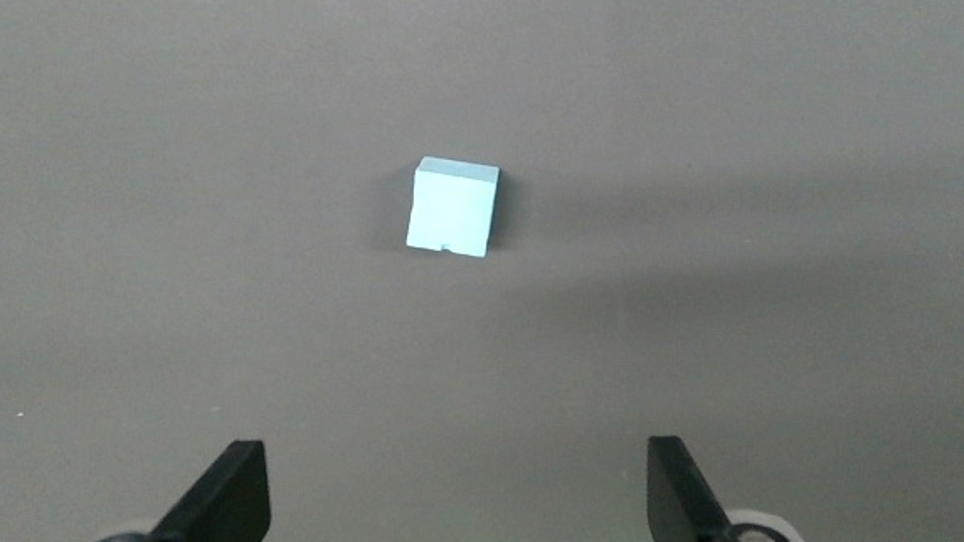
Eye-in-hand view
Depth of the soft foam blue block from the viewer?
about 0.486 m

For alignment with the soft foam blue block, how should the TCP move sideways and vertically in the tool frame?
0.026 m left, then 0.065 m up

